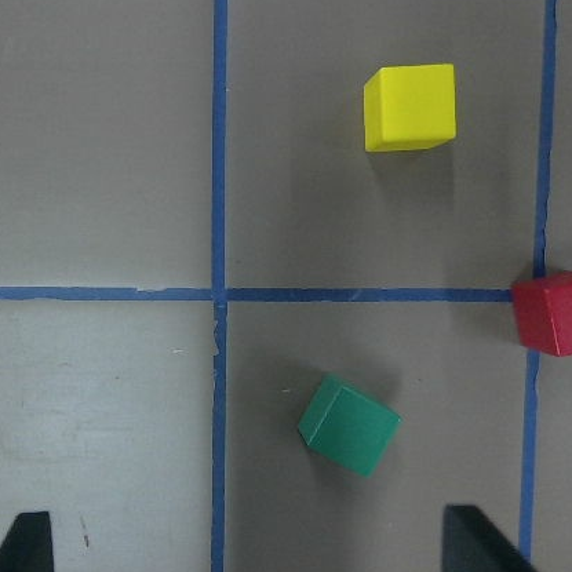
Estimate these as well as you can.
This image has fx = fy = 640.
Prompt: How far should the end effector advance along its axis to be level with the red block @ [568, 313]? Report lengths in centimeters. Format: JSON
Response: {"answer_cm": 28.0}

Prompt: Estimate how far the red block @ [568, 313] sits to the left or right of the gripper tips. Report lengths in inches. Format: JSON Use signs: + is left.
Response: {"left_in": -9.5}

